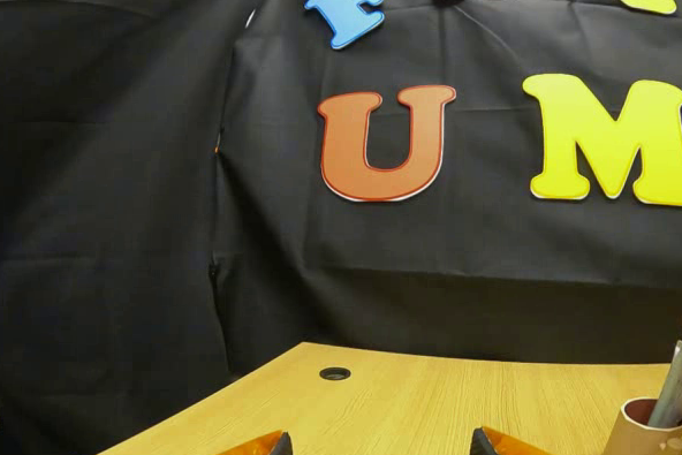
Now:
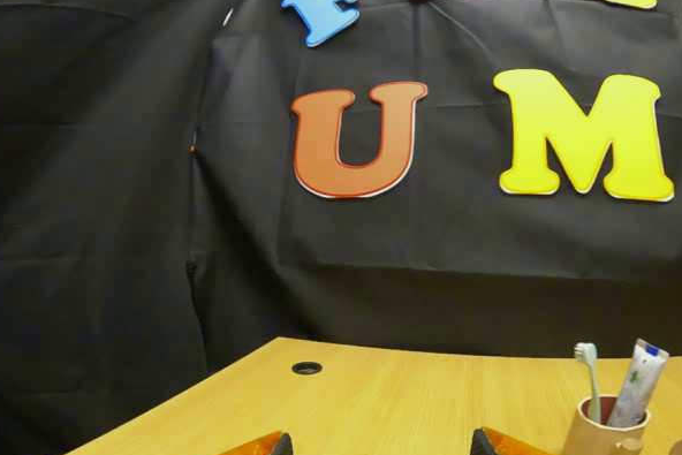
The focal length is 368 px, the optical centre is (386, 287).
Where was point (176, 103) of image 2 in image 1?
[200, 103]
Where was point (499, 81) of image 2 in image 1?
[528, 85]
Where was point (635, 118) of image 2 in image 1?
[662, 123]
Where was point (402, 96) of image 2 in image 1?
[431, 99]
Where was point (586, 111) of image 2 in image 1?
[615, 116]
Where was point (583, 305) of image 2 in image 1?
[614, 311]
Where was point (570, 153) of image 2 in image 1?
[600, 158]
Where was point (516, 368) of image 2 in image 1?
[547, 374]
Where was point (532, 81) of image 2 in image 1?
[561, 85]
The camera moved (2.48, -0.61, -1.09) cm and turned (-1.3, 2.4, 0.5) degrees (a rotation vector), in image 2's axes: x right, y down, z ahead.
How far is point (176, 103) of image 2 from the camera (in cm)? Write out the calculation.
In image 1: (200, 103)
Lens distortion: too large to triangulate
Estimated depth ≈ 63.1 cm
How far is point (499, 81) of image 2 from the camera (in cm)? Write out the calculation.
In image 1: (528, 85)
Lens distortion: too large to triangulate
Estimated depth ≈ 58.0 cm
